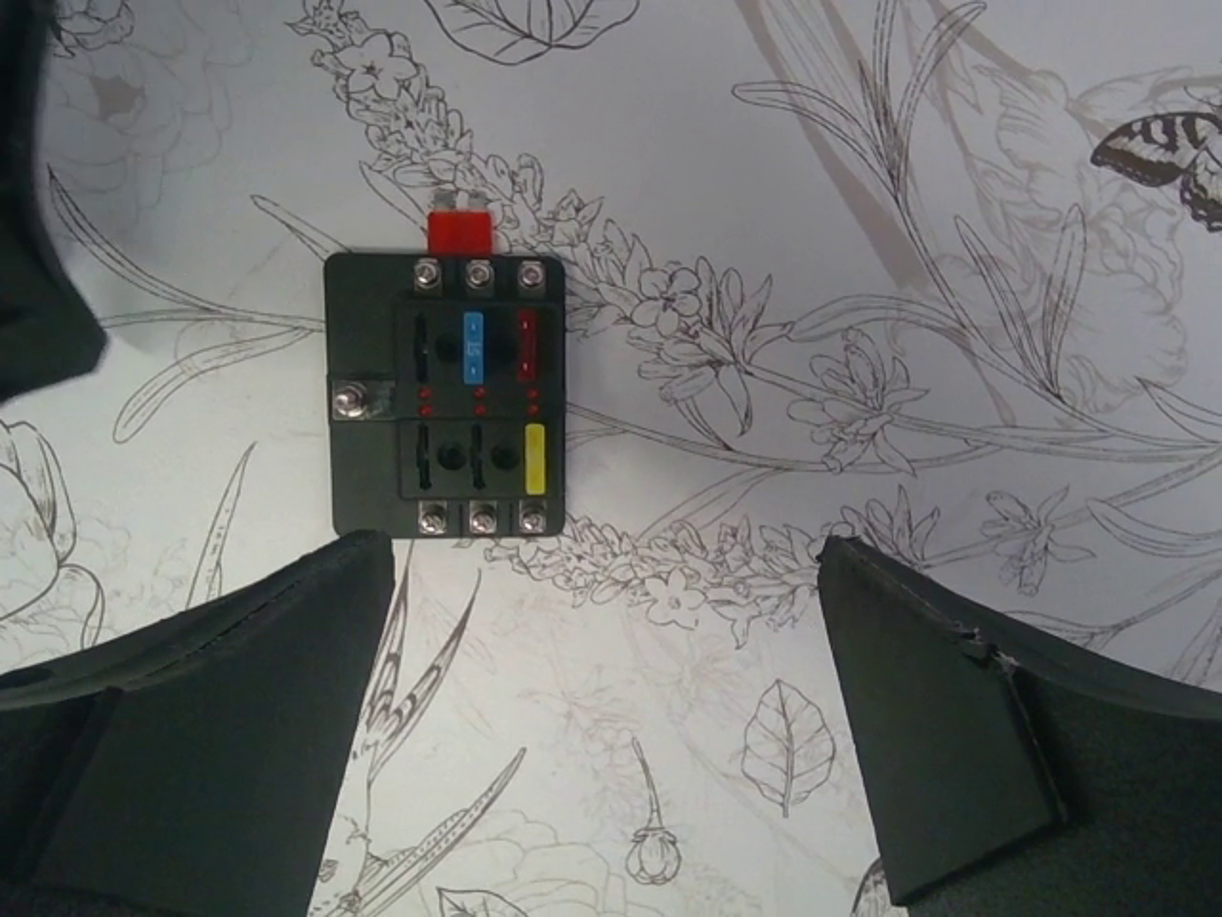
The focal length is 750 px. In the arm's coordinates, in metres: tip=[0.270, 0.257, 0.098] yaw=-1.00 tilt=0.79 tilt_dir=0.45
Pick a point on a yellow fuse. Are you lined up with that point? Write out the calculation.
Yellow fuse: pixel (537, 438)
Going straight down, the gripper lands at: (569, 496)
Gap right in the picture ≈ -0.009 m
Gap up in the picture ≈ 0.020 m
Picture right, in the arm's axes = (cos(yaw), sin(yaw)) = (cos(-1.00), sin(-1.00)) = (0.540, -0.841)
Picture up, in the arm's axes = (-sin(yaw), cos(yaw)) = (0.841, 0.540)
Move = gap right * picture right + gap up * picture up = -0.009 * (0.540, -0.841) + 0.020 * (0.841, 0.540) = (0.012, 0.018) m
Target = tip + move = (0.270, 0.257) + (0.012, 0.018) = (0.282, 0.275) m
Length of the move = sqrt(0.012^2 + 0.018^2) = 0.022 m
Lined up (within 0.02 m)? 0.022 >= 0.02, so no
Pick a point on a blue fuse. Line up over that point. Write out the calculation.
Blue fuse: pixel (472, 319)
Going straight down, the gripper lands at: (569, 496)
Gap right in the picture ≈ -0.026 m
Gap up in the picture ≈ 0.051 m
Picture right, in the arm's axes = (cos(yaw), sin(yaw)) = (cos(-1.00), sin(-1.00)) = (0.540, -0.841)
Picture up, in the arm's axes = (-sin(yaw), cos(yaw)) = (0.841, 0.540)
Move = gap right * picture right + gap up * picture up = -0.026 * (0.540, -0.841) + 0.051 * (0.841, 0.540) = (0.029, 0.049) m
Target = tip + move = (0.270, 0.257) + (0.029, 0.049) = (0.299, 0.306) m
Length of the move = sqrt(0.029^2 + 0.049^2) = 0.057 m
Already lined up (within 0.02 m)? 0.057 >= 0.02, so no
